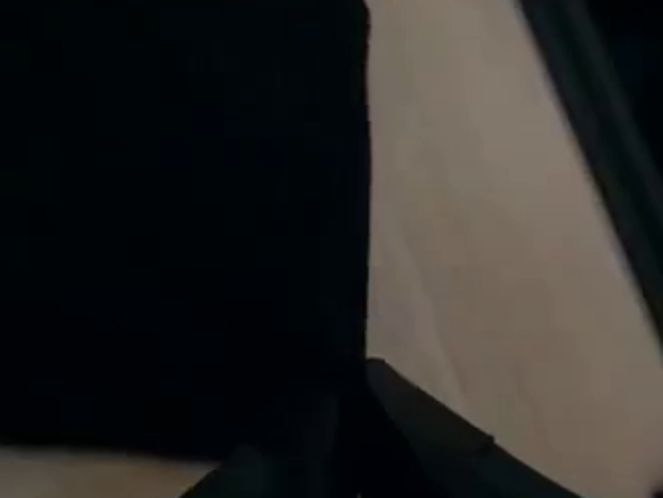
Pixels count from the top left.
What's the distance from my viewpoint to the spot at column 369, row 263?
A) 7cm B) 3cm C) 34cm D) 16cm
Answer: D
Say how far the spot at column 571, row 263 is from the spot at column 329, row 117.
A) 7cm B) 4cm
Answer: A
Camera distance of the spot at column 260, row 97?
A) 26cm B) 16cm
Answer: B
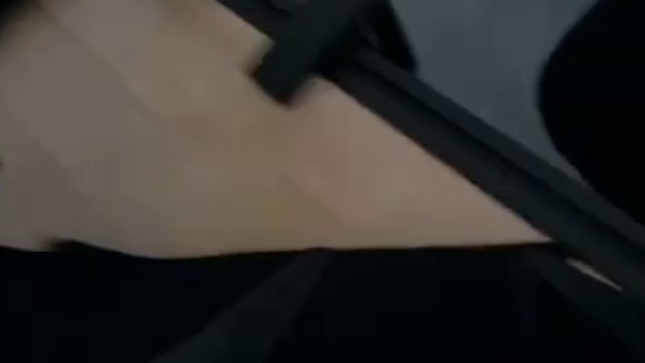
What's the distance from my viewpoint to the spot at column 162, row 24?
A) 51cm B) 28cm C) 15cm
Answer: B
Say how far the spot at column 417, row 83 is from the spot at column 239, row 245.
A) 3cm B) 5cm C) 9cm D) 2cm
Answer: C
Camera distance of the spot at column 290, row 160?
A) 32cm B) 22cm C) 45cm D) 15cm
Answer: B
